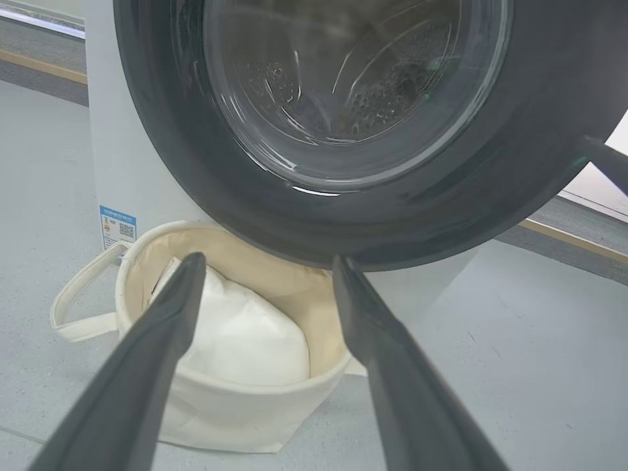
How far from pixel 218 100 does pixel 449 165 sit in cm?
29.0

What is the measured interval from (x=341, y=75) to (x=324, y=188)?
13.9 cm

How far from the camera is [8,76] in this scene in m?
1.023

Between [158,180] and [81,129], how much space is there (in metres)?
0.734

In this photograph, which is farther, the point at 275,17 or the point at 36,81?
the point at 36,81

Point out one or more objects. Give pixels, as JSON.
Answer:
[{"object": "washing machine door", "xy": [547, 131]}]

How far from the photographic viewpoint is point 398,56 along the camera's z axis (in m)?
0.367

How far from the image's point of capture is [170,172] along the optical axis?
431mm

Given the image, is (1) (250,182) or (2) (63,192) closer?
(1) (250,182)

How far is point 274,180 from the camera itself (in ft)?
1.421

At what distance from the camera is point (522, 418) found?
65.8 cm

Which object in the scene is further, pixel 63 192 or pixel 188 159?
pixel 63 192

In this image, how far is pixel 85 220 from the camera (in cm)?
67.8

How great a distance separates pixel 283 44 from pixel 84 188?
67.2 centimetres

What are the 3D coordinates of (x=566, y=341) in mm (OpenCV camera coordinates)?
(646, 273, 884)

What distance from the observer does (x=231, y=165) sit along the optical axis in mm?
420

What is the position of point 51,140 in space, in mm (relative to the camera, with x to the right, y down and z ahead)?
(-778, -281, 853)

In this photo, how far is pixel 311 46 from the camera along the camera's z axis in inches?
14.77
